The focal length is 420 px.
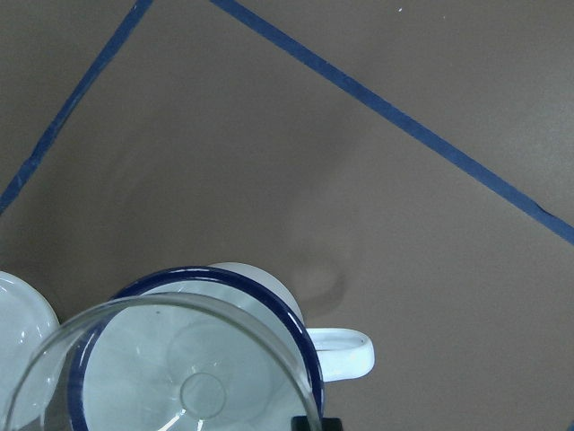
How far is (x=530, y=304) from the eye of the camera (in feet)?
0.883

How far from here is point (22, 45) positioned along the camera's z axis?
0.281m

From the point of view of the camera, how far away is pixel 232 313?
0.184 m

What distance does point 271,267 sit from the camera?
10.80 inches

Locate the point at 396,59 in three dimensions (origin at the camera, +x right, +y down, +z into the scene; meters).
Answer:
(0.072, -0.104, 0.274)

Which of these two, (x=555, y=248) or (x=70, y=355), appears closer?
(x=70, y=355)

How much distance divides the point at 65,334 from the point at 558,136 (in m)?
0.309

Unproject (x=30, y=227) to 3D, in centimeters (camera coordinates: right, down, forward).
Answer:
(-17.2, 0.7, 28.0)

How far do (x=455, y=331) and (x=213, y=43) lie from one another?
247 millimetres

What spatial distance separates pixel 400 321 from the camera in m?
0.271

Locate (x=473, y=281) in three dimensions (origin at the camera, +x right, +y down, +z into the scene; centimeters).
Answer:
(12.1, 4.1, 27.0)

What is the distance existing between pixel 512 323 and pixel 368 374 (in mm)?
99

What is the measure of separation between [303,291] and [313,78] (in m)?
0.140

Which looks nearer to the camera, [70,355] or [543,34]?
[70,355]

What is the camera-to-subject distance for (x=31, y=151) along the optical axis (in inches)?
11.04

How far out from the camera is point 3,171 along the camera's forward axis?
281mm

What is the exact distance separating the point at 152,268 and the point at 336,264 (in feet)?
0.401

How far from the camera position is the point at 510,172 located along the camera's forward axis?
271 millimetres

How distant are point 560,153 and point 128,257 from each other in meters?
0.291

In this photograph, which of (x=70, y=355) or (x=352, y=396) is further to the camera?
(x=352, y=396)

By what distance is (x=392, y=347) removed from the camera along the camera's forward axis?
0.271 metres
